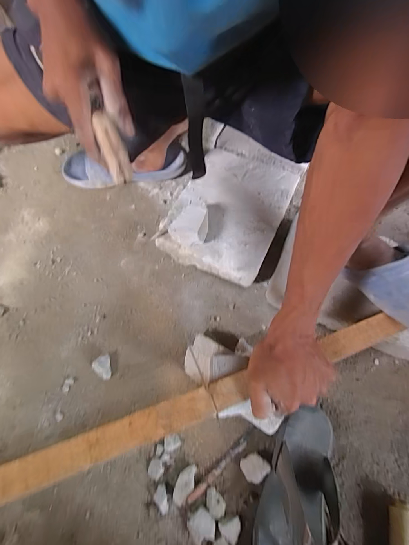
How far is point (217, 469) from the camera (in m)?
0.472
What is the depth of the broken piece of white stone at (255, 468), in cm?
47.4
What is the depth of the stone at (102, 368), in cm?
51.8
